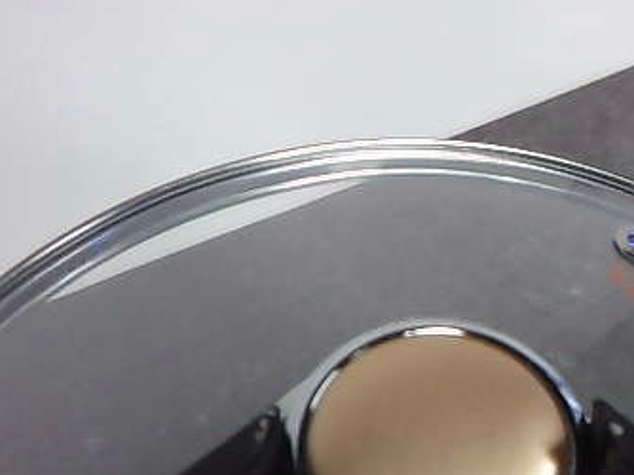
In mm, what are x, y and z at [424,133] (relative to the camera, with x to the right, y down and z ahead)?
(119, -116, 958)

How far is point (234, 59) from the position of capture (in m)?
0.804

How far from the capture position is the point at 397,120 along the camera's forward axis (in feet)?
3.046

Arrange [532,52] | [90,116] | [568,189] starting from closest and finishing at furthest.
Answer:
[568,189] < [90,116] < [532,52]

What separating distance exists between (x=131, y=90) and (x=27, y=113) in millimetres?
85

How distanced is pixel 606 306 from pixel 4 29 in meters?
0.606

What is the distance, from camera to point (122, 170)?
809 millimetres

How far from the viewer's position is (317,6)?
32.03 inches

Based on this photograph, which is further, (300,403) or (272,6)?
(272,6)

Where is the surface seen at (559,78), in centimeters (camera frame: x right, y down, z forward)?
(29.1, -19.3, 101.8)

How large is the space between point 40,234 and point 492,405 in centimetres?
74.1

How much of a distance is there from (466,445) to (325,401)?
0.065 feet

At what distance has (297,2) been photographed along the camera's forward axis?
80.2 cm

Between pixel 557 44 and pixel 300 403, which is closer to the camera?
pixel 300 403

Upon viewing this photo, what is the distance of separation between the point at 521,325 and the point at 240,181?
0.279ft

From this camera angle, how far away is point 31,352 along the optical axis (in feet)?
0.743

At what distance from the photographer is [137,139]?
0.801 metres

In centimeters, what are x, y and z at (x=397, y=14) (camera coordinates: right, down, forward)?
(8.0, -22.1, 85.8)

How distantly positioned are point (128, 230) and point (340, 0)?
633 millimetres

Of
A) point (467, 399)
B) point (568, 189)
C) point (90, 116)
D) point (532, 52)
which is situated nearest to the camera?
point (467, 399)

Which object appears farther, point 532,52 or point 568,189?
point 532,52

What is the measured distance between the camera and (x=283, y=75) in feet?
2.740

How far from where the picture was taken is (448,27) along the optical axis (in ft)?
2.948
